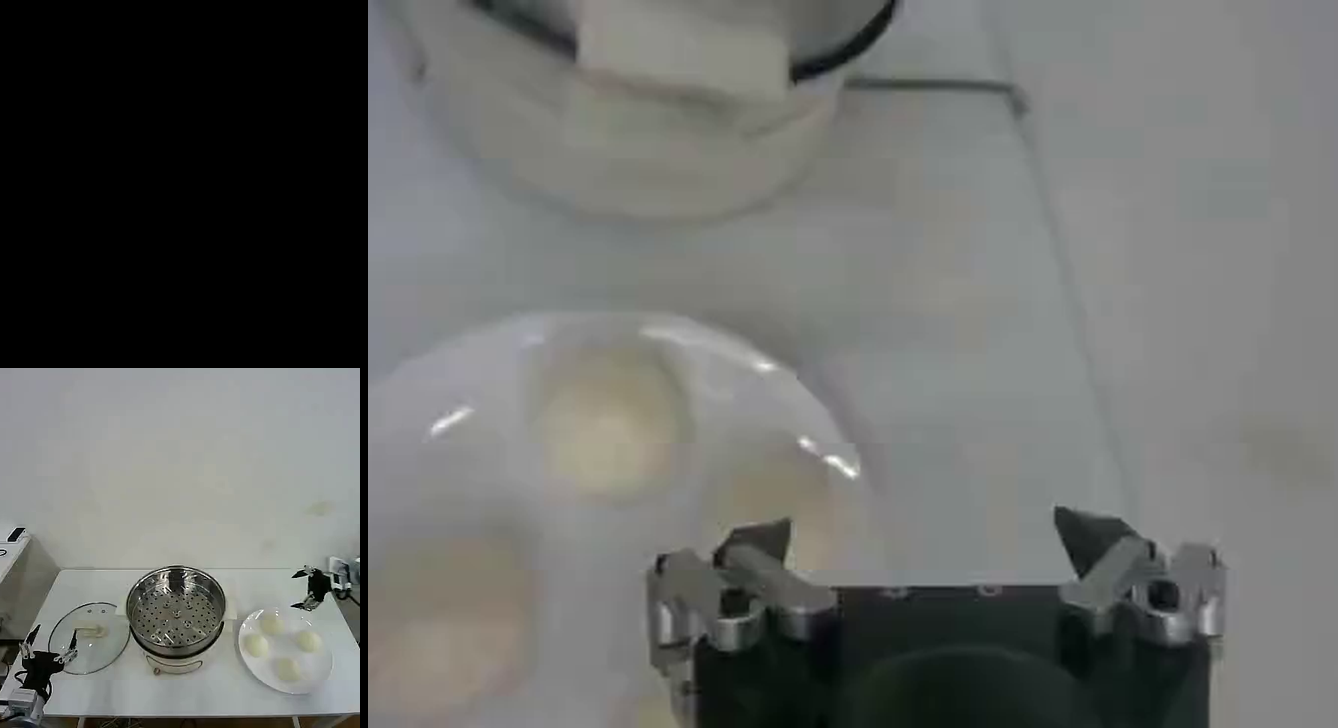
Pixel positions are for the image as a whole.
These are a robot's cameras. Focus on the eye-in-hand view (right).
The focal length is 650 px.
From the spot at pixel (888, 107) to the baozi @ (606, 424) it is 35.7 centimetres.
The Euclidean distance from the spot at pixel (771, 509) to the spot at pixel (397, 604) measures 19.1 centimetres.
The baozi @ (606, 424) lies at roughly 38.2 centimetres from the camera.
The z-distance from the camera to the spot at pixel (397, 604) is 32.4 centimetres.
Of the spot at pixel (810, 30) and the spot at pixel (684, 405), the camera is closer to the spot at pixel (810, 30).
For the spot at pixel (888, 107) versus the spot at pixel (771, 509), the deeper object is the spot at pixel (888, 107).
